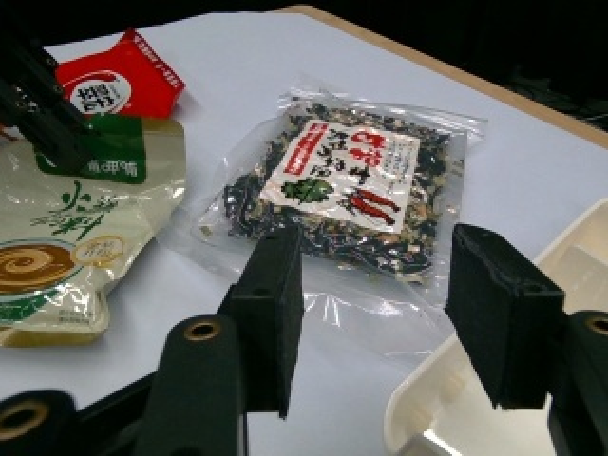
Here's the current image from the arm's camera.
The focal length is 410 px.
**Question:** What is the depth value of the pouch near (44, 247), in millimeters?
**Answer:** 255 mm

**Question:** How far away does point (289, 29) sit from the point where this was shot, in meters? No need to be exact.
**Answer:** 0.56 m

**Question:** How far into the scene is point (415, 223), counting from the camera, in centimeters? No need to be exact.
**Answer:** 27 cm

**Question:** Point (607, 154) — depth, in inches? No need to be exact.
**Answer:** 14 in

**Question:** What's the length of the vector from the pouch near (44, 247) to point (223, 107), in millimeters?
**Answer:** 212 mm

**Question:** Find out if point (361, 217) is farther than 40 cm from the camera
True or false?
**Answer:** false

